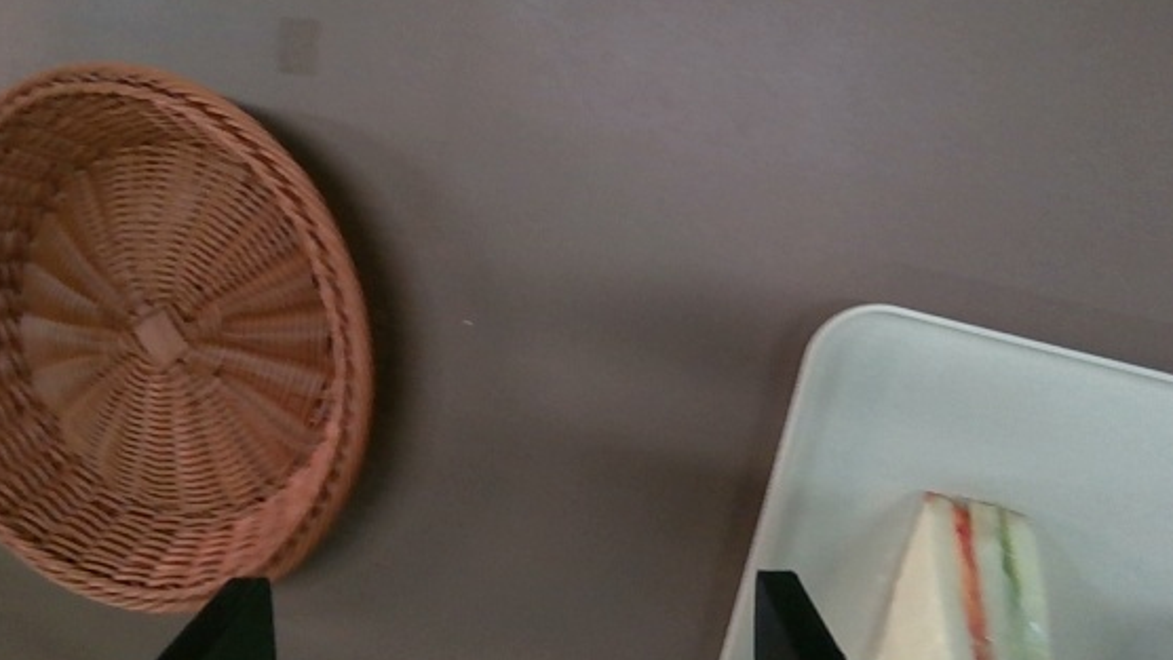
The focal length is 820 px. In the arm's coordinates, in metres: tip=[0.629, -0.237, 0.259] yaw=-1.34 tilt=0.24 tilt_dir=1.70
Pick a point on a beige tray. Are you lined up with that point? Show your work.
Beige tray: pixel (878, 424)
Spot straight below the gripper: (665, 319)
Gap right in the picture: about 0.103 m
Gap up in the picture: about -0.047 m
Picture right, in the arm's axes = (cos(yaw), sin(yaw)) = (cos(-1.34), sin(-1.34)) = (0.229, -0.973)
Picture up, in the arm's axes = (-sin(yaw), cos(yaw)) = (0.973, 0.229)
Move = gap right * picture right + gap up * picture up = 0.103 * (0.229, -0.973) + (-0.047) * (0.973, 0.229) = (-0.022, -0.111) m
New position = tip + move = (0.629, -0.237) + (-0.022, -0.111) = (0.607, -0.348) m
Length of the move = sqrt((-0.022)^2 + (-0.111)^2) = 0.113 m
Lined up (within 0.02 m)? 0.113 >= 0.02, so no
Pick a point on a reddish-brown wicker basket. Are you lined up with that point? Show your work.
Reddish-brown wicker basket: pixel (133, 338)
Spot straight below the gripper: (665, 319)
Gap right in the picture: about -0.310 m
Gap up in the picture: about -0.020 m
Picture right, in the arm's axes = (cos(yaw), sin(yaw)) = (cos(-1.34), sin(-1.34)) = (0.229, -0.973)
Picture up, in the arm's axes = (-sin(yaw), cos(yaw)) = (0.973, 0.229)
Move = gap right * picture right + gap up * picture up = -0.310 * (0.229, -0.973) + (-0.020) * (0.973, 0.229) = (-0.090, 0.297) m
New position = tip + move = (0.629, -0.237) + (-0.090, 0.297) = (0.539, 0.060) m
Length of the move = sqrt((-0.090)^2 + 0.297^2) = 0.310 m
Lined up (within 0.02 m)? 0.310 >= 0.02, so no
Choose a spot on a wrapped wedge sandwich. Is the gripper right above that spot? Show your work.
Wrapped wedge sandwich: pixel (973, 608)
Spot straight below the gripper: (665, 319)
Gap right in the picture: about 0.140 m
Gap up in the picture: about -0.115 m
Picture right, in the arm's axes = (cos(yaw), sin(yaw)) = (cos(-1.34), sin(-1.34)) = (0.229, -0.973)
Picture up, in the arm's axes = (-sin(yaw), cos(yaw)) = (0.973, 0.229)
Move = gap right * picture right + gap up * picture up = 0.140 * (0.229, -0.973) + (-0.115) * (0.973, 0.229) = (-0.080, -0.163) m
New position = tip + move = (0.629, -0.237) + (-0.080, -0.163) = (0.549, -0.400) m
Length of the move = sqrt((-0.080)^2 + (-0.163)^2) = 0.182 m
Lined up (within 0.02 m)? 0.182 >= 0.02, so no
